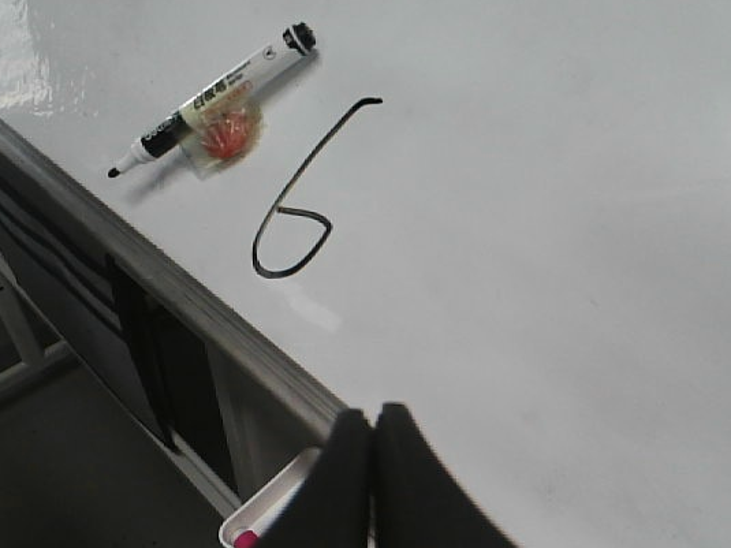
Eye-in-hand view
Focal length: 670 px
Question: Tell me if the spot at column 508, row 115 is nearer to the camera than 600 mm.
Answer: Yep.

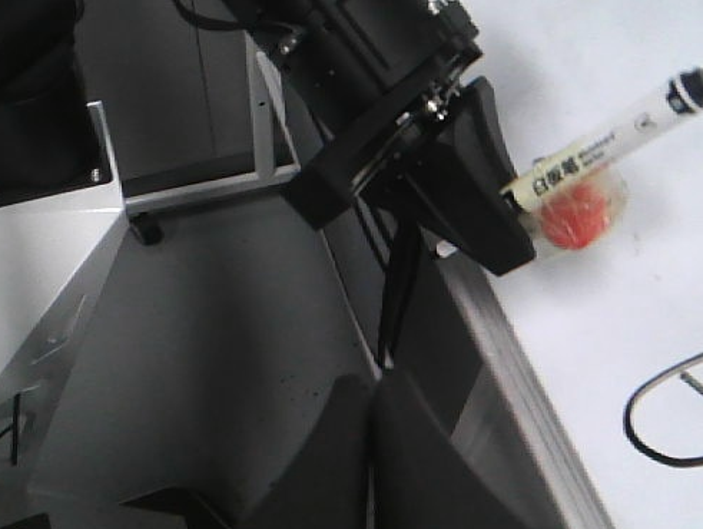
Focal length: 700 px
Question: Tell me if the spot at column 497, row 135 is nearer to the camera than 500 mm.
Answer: Yep.

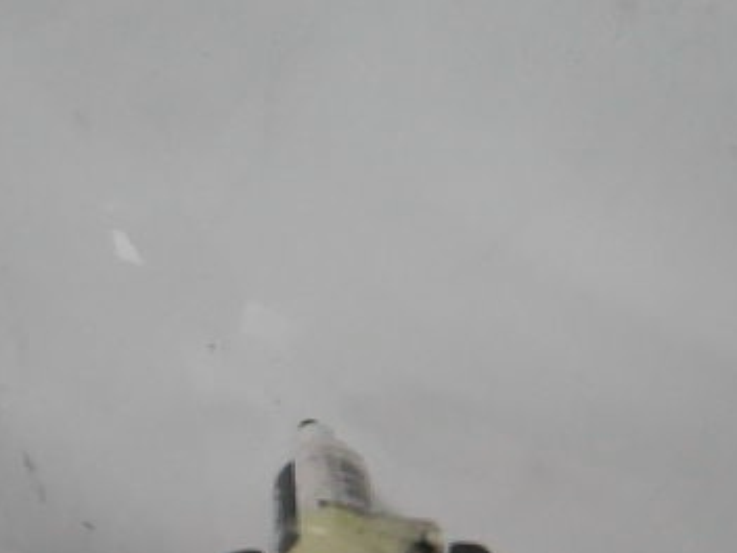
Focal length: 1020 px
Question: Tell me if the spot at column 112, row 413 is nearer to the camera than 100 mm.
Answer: Nope.

